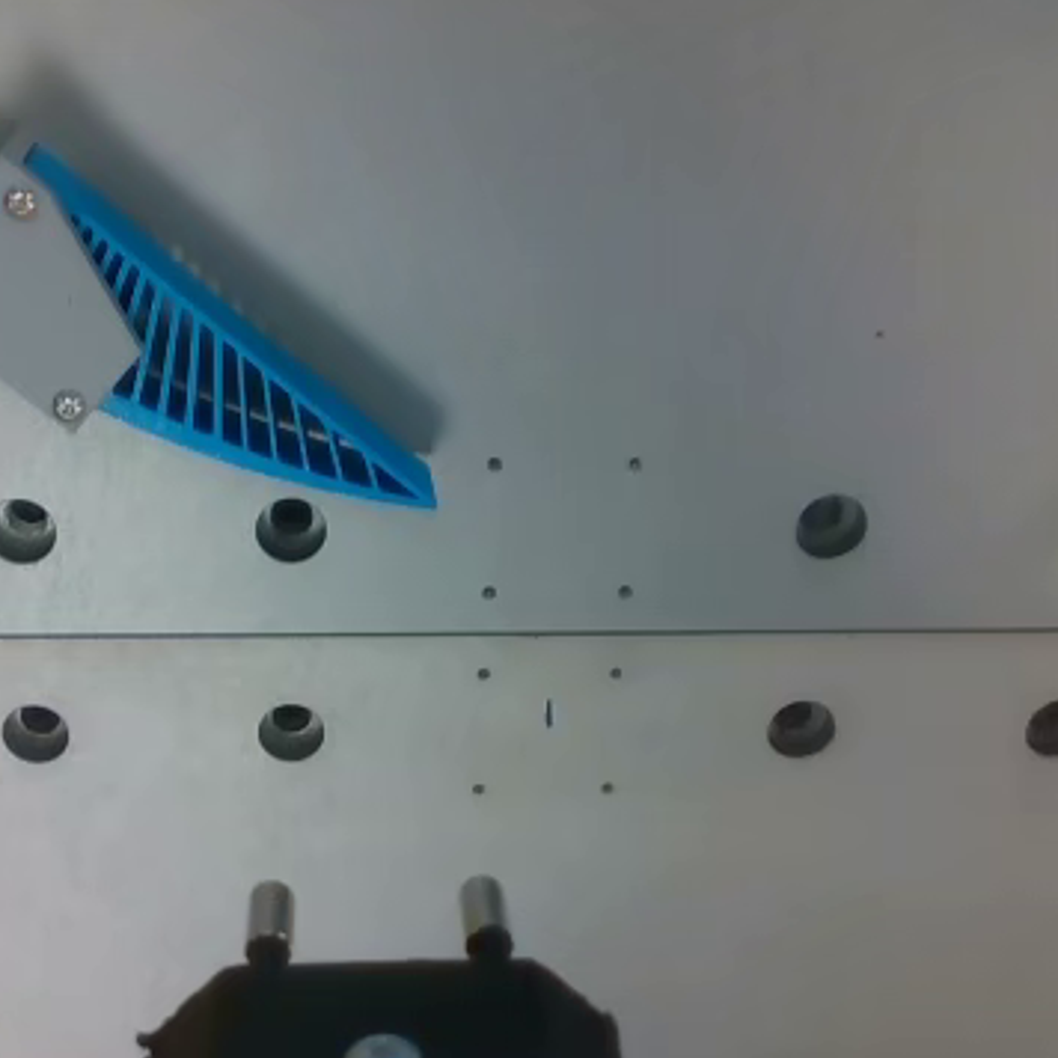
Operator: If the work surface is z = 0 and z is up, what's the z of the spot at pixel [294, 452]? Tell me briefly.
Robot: It's 0.9 inches up.
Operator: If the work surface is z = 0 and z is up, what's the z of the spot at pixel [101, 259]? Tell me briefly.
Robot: Its height is 1.1 inches.
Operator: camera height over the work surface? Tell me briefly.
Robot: It's 17.0 inches up.
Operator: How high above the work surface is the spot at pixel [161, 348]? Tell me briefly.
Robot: Its height is 0.7 inches.
